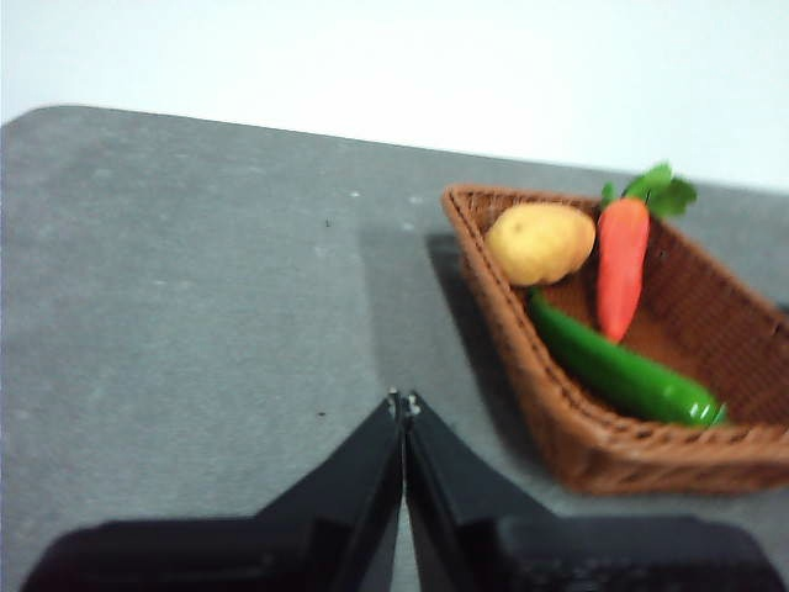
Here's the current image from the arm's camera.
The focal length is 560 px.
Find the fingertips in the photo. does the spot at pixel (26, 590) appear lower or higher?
Lower.
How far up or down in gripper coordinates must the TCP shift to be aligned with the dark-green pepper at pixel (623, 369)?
0.079 m down.
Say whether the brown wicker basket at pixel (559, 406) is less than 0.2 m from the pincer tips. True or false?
True.
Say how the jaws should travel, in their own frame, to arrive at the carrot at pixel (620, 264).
0.158 m to the right, 0.049 m down and 0.277 m forward.
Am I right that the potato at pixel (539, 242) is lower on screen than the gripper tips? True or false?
False.
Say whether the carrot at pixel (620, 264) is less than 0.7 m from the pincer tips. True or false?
True.
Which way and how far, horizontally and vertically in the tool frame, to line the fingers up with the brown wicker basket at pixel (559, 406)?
0.069 m to the right and 0.060 m down.
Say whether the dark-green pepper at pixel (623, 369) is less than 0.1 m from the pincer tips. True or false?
False.
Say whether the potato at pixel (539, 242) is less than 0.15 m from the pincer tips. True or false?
False.
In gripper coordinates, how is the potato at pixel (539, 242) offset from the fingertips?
0.099 m to the right, 0.034 m down and 0.281 m forward.
